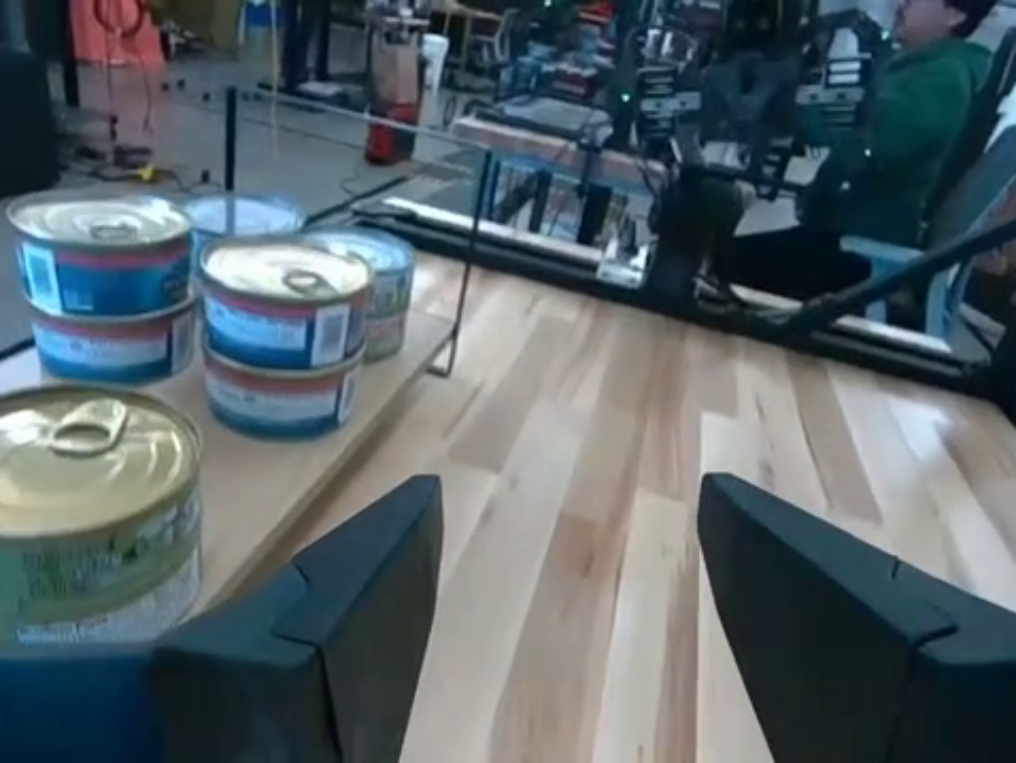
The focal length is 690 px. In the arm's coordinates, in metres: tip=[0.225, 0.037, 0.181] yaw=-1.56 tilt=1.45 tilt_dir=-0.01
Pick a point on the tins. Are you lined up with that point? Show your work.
Tins: at (279, 330)
Where the gripper would land if lowered vertically: below the image
Offset right in the image ≈ -0.115 m
Offset up in the image ≈ 0.219 m
Image right, in the arm's axes = (cos(yaw), sin(yaw)) = (cos(-1.56), sin(-1.56)) = (0.011, -1.000)
Image up, in the arm's axes = (-sin(yaw), cos(yaw)) = (1.000, 0.011)
Move = offset right × image right + offset up × image up = -0.115 × (0.011, -1.000) + 0.219 × (1.000, 0.011) = (0.218, 0.117) m
Target = tip + move = (0.225, 0.037) + (0.218, 0.117) = (0.443, 0.154) m
Distance to move = √(0.218² + 0.117²) = 0.247 m
Lined up (within 0.02 m)? 0.247 ≥ 0.02, so no
